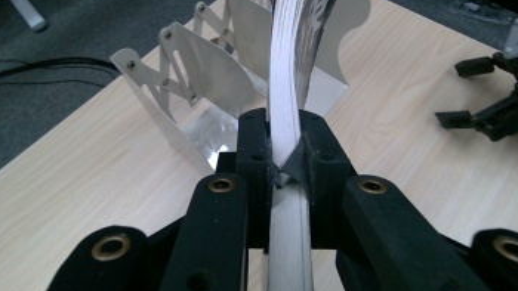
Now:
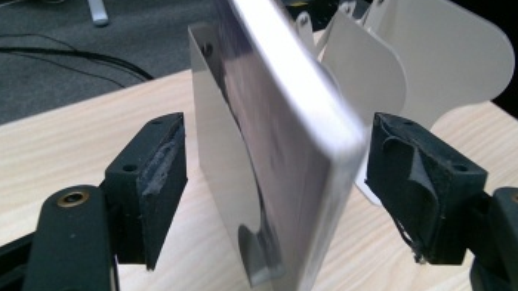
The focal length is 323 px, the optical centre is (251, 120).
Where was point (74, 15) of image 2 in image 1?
[10, 28]
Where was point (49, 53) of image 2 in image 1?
[5, 76]
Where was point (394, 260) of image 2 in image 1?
hidden
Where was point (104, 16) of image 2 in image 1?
[40, 19]
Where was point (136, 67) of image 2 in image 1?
[93, 59]
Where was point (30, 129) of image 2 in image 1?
[25, 163]
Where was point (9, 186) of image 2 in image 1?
[32, 211]
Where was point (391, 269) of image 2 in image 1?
hidden
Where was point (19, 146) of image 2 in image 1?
[24, 179]
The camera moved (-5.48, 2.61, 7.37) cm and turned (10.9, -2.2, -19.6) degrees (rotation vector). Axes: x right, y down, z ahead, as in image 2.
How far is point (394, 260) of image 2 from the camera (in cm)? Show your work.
Match in image 1: hidden, so can't triangulate
Depth by eye ≈ 29.9 cm
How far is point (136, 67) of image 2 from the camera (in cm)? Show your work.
Match in image 1: (93, 59)
Lens distortion: small
Without the rotation = (93, 59) rotated by (-10.9, 2.2, 19.6) degrees = (130, 76)
Parallax in y = 76 - 67 = 9 px, too small to triangulate
Depth by eye ≈ 140.6 cm
